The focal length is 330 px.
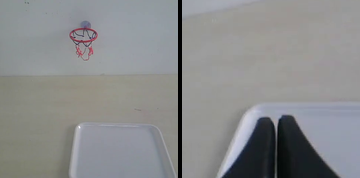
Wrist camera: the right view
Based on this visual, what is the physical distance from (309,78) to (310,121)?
8.4cm

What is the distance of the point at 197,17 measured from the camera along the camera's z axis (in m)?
0.867

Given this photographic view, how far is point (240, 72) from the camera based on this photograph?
0.619 metres

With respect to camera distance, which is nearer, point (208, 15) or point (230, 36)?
point (230, 36)

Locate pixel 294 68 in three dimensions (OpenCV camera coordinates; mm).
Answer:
(40, -34, 560)

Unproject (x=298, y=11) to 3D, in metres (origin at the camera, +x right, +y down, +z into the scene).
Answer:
(0.057, -0.160, 0.674)

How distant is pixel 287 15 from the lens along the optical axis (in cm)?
68.3

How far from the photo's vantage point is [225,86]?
609 millimetres

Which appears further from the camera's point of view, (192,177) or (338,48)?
(338,48)

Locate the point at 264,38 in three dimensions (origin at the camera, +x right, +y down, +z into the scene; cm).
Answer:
(-1.2, -10.1, 66.0)

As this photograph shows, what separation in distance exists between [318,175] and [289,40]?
553mm

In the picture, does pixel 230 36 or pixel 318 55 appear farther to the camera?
pixel 230 36

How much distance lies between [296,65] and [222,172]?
209 millimetres

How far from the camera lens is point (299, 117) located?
0.486 m

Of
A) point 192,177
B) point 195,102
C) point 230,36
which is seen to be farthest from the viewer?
point 230,36

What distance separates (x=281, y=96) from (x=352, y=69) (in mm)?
118

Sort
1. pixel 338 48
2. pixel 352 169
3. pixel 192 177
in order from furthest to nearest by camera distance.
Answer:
pixel 338 48
pixel 192 177
pixel 352 169

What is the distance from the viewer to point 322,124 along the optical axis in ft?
1.511

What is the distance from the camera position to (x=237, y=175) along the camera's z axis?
3.21 inches

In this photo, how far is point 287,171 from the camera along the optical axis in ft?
0.279

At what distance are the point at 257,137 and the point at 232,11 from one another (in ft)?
2.409

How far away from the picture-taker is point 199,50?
29.16 inches

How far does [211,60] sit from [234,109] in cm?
17.5
